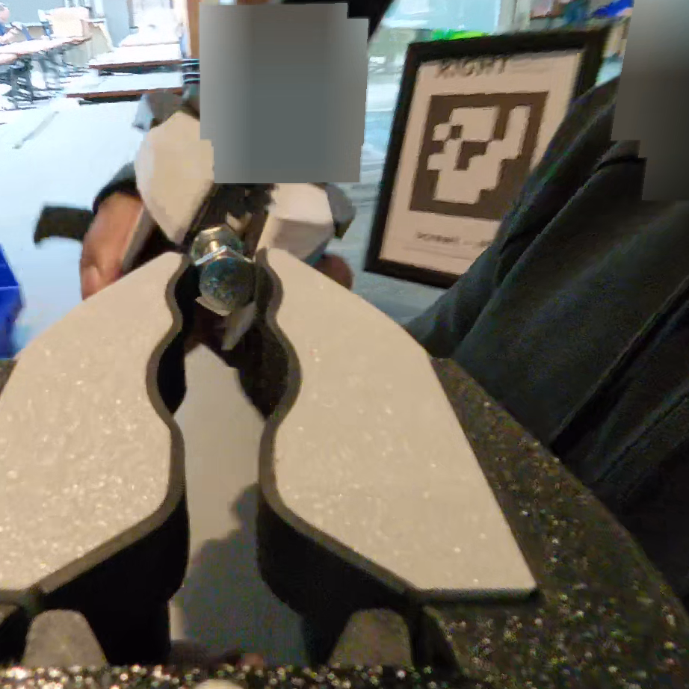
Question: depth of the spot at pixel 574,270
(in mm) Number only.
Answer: 347

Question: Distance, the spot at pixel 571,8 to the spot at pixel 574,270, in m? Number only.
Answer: 3.660

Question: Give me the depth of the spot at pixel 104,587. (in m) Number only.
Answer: 0.064

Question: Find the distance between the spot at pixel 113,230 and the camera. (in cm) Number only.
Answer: 21.5

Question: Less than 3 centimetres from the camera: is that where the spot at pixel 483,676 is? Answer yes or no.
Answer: no

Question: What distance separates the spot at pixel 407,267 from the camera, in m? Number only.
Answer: 0.845

